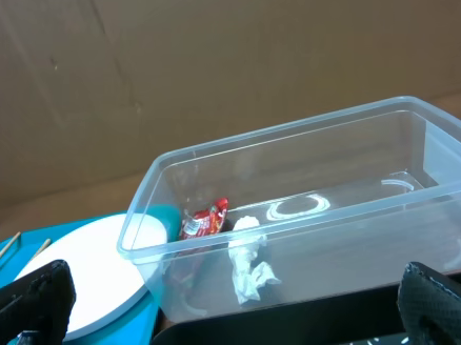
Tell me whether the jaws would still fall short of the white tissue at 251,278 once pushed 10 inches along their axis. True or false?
False.
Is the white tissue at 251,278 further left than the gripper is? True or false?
False.
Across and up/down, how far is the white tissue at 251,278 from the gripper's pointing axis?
Right 0.5 inches, down 5.5 inches.
